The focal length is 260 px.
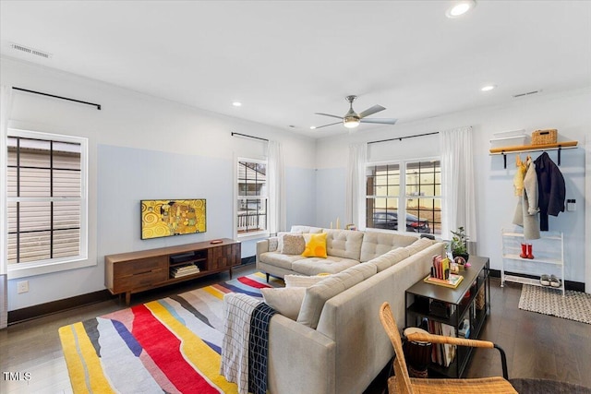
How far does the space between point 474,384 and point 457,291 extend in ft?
2.73

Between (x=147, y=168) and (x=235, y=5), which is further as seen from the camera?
(x=147, y=168)

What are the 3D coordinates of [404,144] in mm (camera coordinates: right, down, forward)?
(2201, -1068, 5297)

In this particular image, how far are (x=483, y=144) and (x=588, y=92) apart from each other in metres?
1.30

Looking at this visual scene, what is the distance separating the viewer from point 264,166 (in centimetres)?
557

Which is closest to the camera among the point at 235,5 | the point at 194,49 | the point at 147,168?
the point at 235,5

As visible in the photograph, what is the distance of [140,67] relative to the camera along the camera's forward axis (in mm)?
3014

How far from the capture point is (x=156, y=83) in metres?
3.43

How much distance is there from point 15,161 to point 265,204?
145 inches

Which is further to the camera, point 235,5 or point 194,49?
point 194,49

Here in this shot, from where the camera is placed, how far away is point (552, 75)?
3.19 m

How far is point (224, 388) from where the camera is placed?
1900 millimetres

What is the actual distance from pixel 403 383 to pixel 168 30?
120 inches

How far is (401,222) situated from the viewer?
5.39 meters

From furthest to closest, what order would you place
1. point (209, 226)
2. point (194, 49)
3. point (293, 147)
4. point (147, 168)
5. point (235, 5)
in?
point (293, 147) > point (209, 226) > point (147, 168) > point (194, 49) > point (235, 5)

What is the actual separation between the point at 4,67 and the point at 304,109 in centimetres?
366

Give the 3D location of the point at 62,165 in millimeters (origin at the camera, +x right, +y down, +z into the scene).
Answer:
(-2892, -389, 3238)

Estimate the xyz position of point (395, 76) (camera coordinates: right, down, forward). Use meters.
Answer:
(1.23, -1.49, 3.21)

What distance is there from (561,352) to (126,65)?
5177mm

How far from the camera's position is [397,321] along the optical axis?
2.07 metres

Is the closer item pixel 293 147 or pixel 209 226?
pixel 209 226

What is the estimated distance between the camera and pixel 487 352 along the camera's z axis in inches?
91.5

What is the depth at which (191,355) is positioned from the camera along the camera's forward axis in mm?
2279
